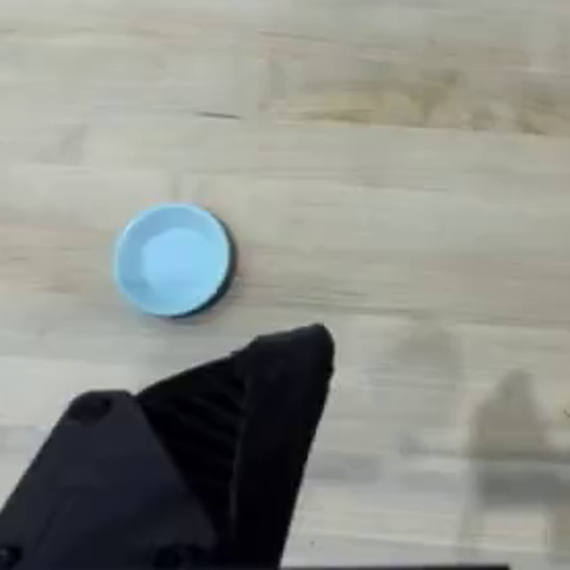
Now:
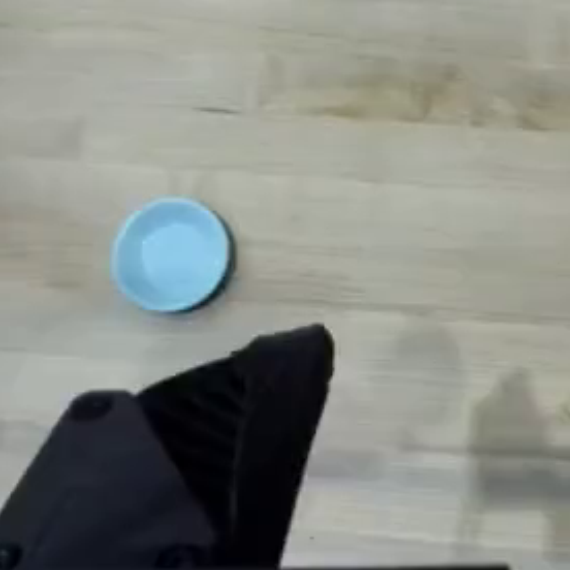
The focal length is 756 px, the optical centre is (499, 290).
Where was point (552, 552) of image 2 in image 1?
[553, 554]
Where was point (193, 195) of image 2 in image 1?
[194, 200]
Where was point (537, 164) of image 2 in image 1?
[538, 167]
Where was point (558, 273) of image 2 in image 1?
[559, 277]
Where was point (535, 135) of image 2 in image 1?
[536, 139]
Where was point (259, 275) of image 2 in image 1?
[260, 279]
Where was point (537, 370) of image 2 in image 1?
[539, 374]
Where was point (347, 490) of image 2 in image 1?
[348, 493]
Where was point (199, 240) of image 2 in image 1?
[200, 244]
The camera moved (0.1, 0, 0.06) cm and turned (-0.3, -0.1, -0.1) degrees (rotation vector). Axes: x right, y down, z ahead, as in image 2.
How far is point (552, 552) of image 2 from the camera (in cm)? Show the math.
Match in image 1: (553, 554)
Lens distortion: small
Corrected for the turn = (553, 554) rotated by (0.3, 0.1, 0.1) degrees = (554, 550)
Shift in x = 554 - 552 = 2 px, too small to triangulate
Estimated depth ≈ 48.6 cm
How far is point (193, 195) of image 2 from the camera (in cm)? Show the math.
Match in image 1: (194, 200)
Lens distortion: small
Corrected for the turn = (194, 200) rotated by (0.3, 0.1, 0.1) degrees = (195, 196)
Shift in x = 195 - 193 = 2 px, too small to triangulate
Estimated depth ≈ 53.0 cm
